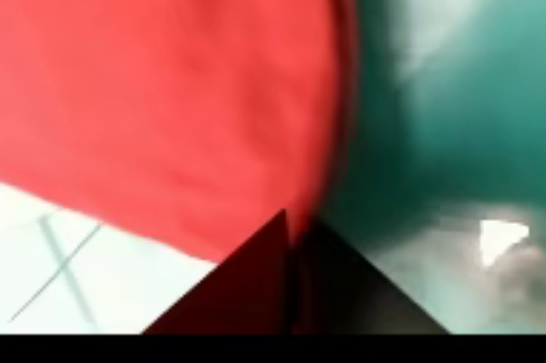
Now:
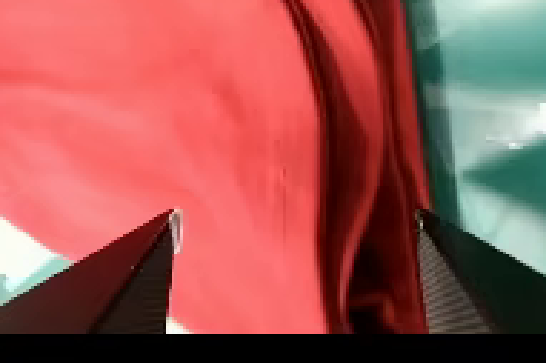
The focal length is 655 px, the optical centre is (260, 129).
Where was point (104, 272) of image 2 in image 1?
on the gripper
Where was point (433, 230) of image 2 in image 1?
on the gripper
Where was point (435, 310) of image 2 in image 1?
on the gripper
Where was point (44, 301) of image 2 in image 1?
on the gripper
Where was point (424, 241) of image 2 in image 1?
on the gripper
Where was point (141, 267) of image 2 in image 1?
on the gripper
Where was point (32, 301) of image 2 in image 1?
on the gripper
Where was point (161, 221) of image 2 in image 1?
on the gripper
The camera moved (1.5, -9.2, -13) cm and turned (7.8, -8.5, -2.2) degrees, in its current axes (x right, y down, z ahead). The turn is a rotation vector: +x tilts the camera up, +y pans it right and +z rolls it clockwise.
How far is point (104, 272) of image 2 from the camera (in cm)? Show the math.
Same point in image 1: it moves with the camera, so can't triangulate
Depth ≈ 12.9 cm
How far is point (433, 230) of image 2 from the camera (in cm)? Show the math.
Same point in image 1: it moves with the camera, so can't triangulate
Depth ≈ 15.0 cm
